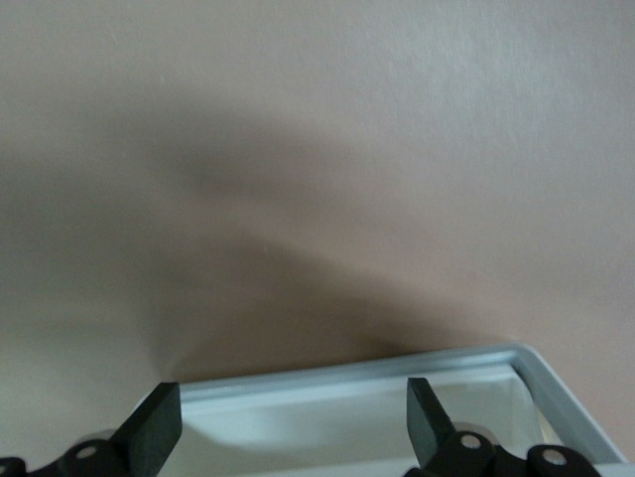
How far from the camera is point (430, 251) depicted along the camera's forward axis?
0.799 ft

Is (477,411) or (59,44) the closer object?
(59,44)

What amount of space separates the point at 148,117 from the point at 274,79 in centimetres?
7.8

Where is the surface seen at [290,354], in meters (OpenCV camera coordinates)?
(-0.022, 0.081, 0.279)

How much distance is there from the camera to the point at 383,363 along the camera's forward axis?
0.27 metres

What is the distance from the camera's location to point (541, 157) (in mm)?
219

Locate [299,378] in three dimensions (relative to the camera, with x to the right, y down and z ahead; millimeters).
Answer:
(-15, 95, 269)

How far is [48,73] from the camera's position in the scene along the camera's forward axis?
219 mm

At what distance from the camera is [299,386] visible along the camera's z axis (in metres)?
0.27

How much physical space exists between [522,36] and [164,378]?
324 millimetres

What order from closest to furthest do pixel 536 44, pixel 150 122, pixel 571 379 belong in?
pixel 536 44, pixel 150 122, pixel 571 379

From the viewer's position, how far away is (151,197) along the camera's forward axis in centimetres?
24.2

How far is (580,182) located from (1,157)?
35.3 centimetres

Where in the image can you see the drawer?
(376, 417)

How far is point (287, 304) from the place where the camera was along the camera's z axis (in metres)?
0.26

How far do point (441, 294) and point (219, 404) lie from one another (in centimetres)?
17.2

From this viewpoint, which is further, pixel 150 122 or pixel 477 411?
pixel 477 411

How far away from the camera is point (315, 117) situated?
21.9 centimetres
